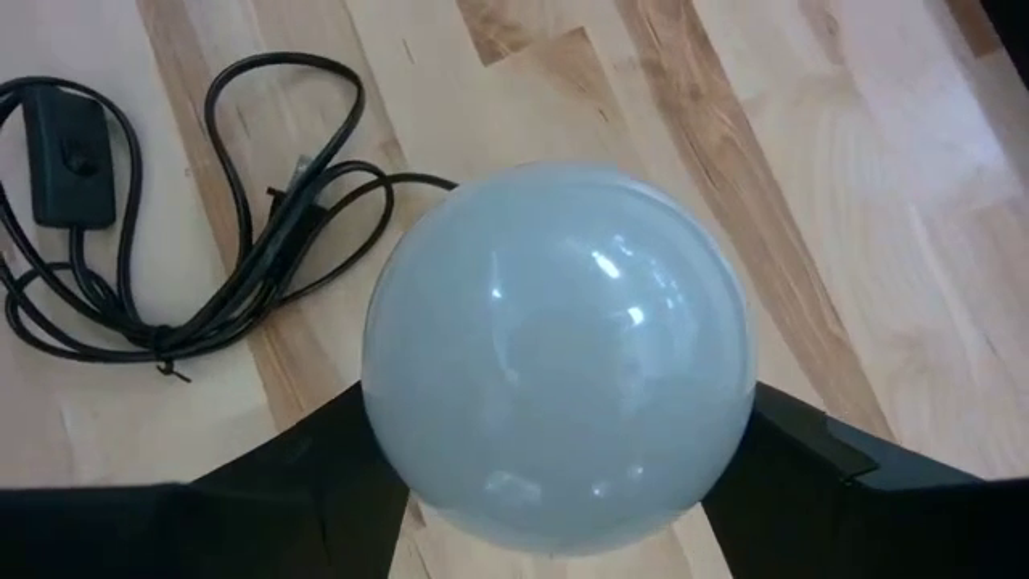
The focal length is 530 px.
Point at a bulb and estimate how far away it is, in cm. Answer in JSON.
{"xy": [558, 377], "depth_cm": 7.0}
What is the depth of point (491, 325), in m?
0.071
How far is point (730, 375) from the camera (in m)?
0.075
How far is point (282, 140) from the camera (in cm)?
23.0
